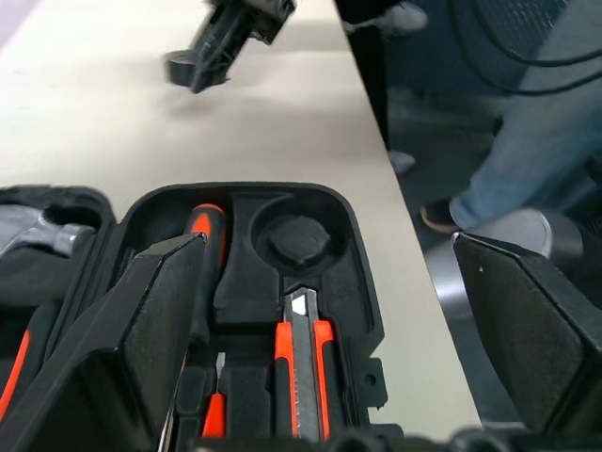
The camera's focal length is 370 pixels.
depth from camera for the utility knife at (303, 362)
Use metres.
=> 0.170 m
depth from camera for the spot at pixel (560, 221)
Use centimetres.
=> 37.2 cm
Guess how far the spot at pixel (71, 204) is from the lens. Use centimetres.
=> 23.6 cm
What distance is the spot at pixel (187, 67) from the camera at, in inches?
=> 12.6 in
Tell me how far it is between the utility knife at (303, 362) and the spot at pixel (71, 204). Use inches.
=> 7.1 in
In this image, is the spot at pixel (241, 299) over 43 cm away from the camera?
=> No
